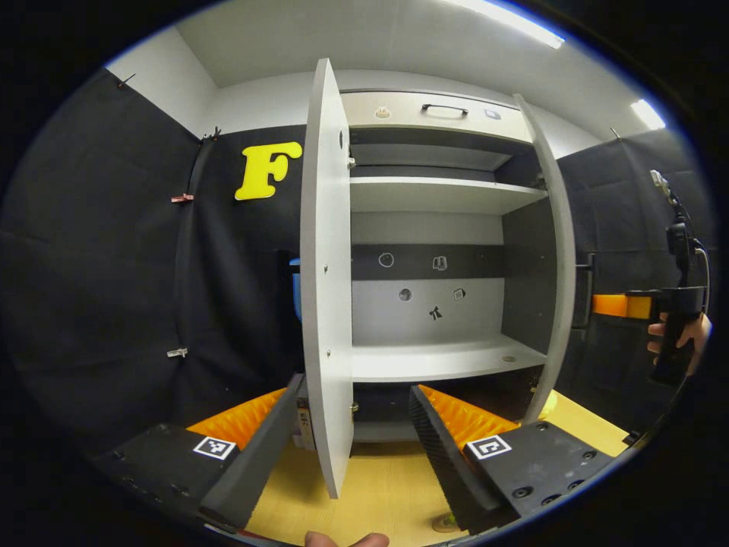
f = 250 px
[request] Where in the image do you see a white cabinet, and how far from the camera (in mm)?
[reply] x=430, y=357, 568 mm
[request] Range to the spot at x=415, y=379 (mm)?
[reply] approx. 455 mm
